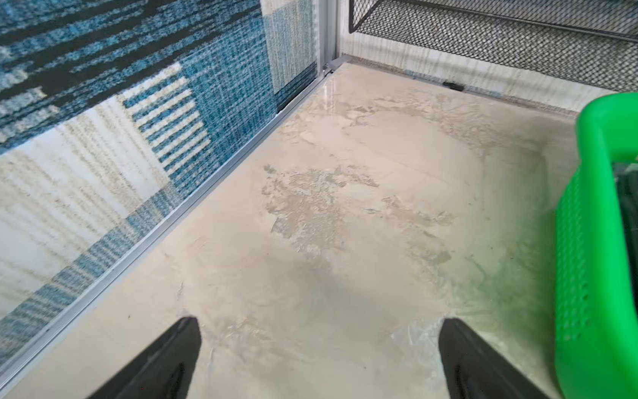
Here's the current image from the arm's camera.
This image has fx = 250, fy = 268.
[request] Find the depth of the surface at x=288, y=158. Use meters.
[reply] Roughly 0.315 m.
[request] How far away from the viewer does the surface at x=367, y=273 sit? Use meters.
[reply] That's 0.229 m.
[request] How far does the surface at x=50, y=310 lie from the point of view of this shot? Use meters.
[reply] Looks like 0.259 m.
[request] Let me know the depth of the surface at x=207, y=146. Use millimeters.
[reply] It's about 342 mm away.
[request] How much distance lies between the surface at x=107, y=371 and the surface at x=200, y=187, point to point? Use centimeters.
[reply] ~20.4 cm
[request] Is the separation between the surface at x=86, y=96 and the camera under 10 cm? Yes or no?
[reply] No
